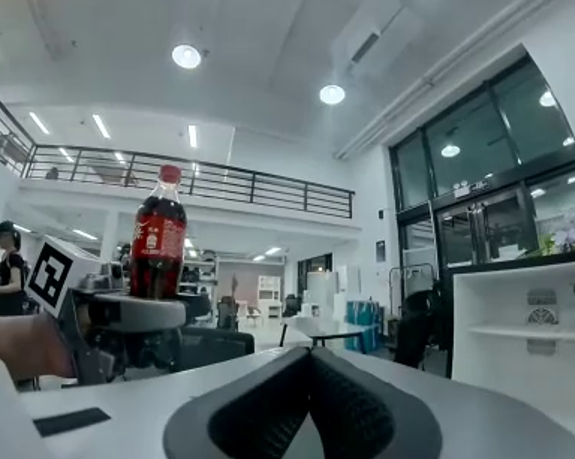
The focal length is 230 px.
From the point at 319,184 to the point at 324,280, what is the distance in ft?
7.559

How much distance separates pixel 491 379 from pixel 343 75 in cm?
476.3

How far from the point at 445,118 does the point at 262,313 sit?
5676 millimetres

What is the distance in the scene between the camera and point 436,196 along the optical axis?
3582 mm

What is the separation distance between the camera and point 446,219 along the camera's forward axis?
340.4 cm

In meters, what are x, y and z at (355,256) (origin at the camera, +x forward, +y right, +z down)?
(5.033, 1.574, 0.623)

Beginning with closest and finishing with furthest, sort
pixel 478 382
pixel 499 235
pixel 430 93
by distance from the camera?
pixel 478 382
pixel 499 235
pixel 430 93

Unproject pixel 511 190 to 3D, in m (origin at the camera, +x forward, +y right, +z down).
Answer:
(2.384, 3.256, -0.612)

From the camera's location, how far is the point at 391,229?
425.1cm

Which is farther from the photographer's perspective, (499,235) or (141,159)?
(141,159)

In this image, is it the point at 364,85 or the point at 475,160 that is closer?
the point at 475,160

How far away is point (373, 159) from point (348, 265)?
253.6 cm

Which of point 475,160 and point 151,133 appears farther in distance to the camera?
point 151,133

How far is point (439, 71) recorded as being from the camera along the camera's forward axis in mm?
2916

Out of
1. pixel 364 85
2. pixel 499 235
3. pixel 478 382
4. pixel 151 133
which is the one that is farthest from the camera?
pixel 151 133

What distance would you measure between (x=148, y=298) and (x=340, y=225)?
15.989ft

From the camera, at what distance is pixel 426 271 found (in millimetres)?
3543

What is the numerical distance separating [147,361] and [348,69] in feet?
15.717

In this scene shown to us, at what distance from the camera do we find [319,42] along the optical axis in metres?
3.272

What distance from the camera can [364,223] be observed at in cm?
488.1

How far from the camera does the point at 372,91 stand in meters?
3.991

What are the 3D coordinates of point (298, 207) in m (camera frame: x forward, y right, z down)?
(4.931, 0.243, -0.497)

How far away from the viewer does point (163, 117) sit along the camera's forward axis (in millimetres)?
4449
